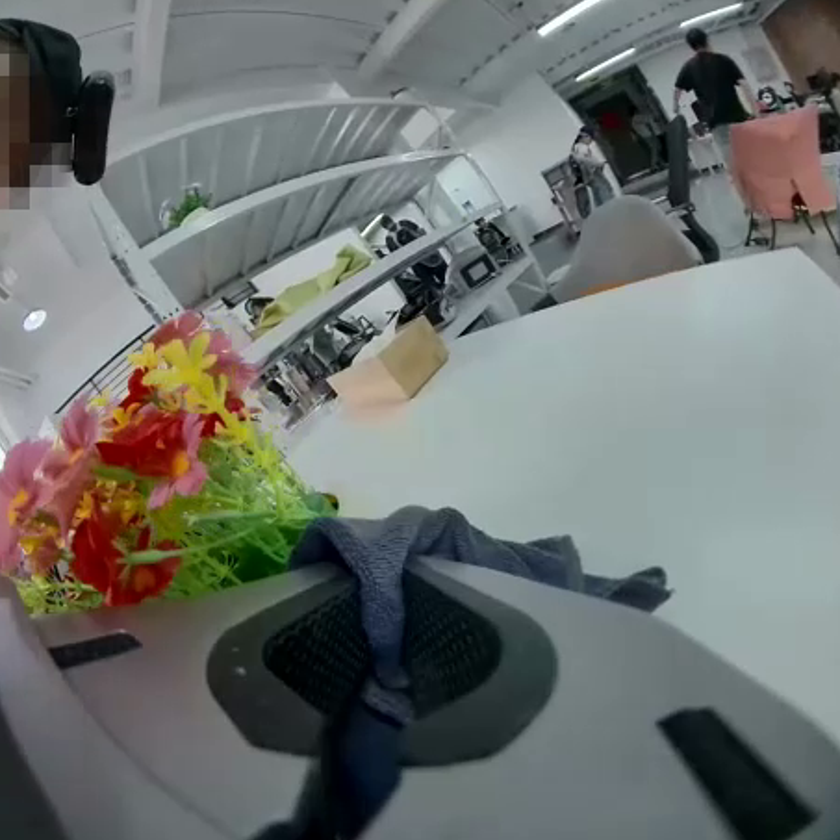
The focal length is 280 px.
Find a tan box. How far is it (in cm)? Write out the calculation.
Position in the image: (403, 368)
Edges: (379, 352), (410, 397)
Span in pixels = √((410 - 379)² + (397 - 352)²) = 55 px
True span ≈ 7.9 cm
Distance from the camera = focal length × true span / span in pixels = 280 × 7.9 / 55 = 40.2 cm
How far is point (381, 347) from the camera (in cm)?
41.0
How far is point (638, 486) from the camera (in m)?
0.12
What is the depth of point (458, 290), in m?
1.72
